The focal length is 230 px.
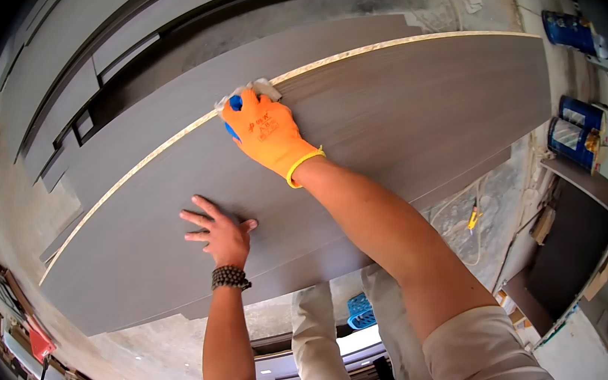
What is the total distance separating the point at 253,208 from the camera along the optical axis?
507mm

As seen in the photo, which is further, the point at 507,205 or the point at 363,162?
the point at 507,205

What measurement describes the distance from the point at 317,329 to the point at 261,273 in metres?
0.207

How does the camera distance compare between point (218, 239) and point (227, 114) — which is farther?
point (218, 239)

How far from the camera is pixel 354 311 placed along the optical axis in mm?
1024

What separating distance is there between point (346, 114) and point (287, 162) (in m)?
0.167

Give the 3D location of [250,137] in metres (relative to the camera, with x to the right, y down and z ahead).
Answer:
(-0.086, -0.084, 0.358)

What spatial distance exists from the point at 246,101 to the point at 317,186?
7.14 inches

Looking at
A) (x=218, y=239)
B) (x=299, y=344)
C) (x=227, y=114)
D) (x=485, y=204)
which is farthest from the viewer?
(x=485, y=204)

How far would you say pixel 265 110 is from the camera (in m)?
0.355

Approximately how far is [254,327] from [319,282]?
0.665 m

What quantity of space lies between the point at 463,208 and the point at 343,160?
89.8cm

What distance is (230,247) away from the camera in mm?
415

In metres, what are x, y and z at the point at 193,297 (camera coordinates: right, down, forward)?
(-0.330, 0.304, 0.563)

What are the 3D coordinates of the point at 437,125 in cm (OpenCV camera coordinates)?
(32.0, -16.5, 47.7)

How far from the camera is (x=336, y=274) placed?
70.7 cm

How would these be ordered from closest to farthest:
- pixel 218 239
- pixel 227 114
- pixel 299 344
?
1. pixel 227 114
2. pixel 218 239
3. pixel 299 344

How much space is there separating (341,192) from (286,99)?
22.8 cm

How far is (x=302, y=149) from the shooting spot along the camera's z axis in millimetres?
359

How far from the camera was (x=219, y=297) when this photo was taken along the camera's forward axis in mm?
335

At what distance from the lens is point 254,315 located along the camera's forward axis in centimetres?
102.0

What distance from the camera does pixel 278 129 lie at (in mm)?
360
